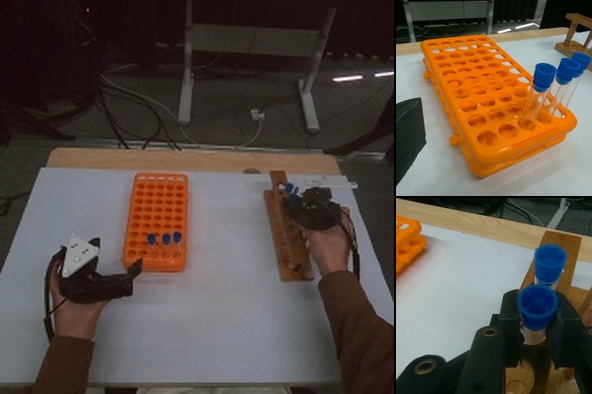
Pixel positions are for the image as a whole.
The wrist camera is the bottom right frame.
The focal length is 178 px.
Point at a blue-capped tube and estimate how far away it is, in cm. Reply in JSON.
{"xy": [536, 305], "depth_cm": 8.6}
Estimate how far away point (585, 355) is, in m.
0.065
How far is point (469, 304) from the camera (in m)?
0.226
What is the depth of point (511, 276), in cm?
25.2
